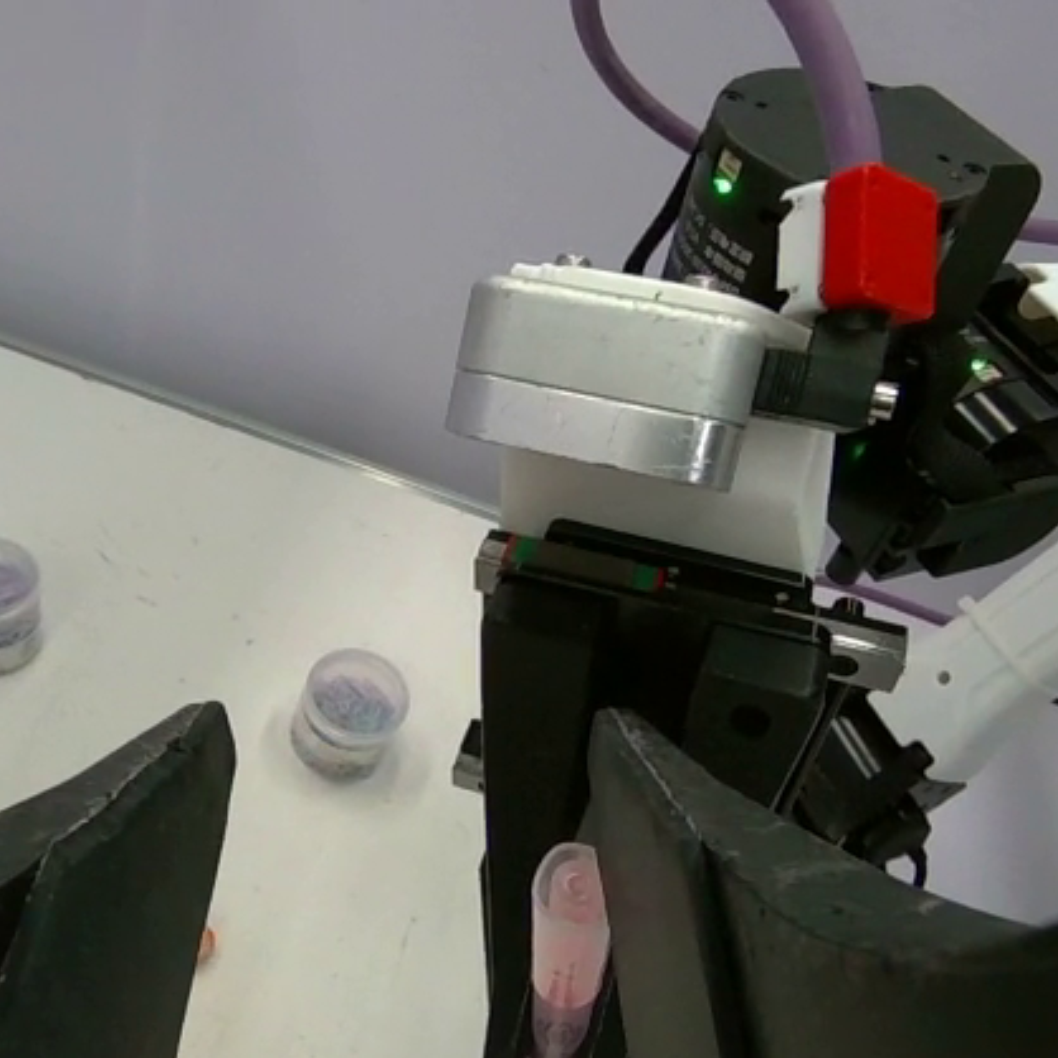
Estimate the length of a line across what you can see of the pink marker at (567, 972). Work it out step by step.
Real span ≈ 1.1 cm
Opposite edges: (531, 972), (599, 973)
Span in the image = √((599 - 531)² + (973 - 972)²) = 68 px
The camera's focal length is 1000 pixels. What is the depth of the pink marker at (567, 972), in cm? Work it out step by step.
Depth = focal length × real span / span in the image = 1000 × 1.1 / 68 = 16.2 cm
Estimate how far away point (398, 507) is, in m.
0.741
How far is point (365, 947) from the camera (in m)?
0.507
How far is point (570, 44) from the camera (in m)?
0.584
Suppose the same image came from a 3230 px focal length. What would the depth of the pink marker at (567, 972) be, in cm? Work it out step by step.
Depth = focal length × real span / span in the image = 3230 × 1.1 / 68 = 52.3 cm
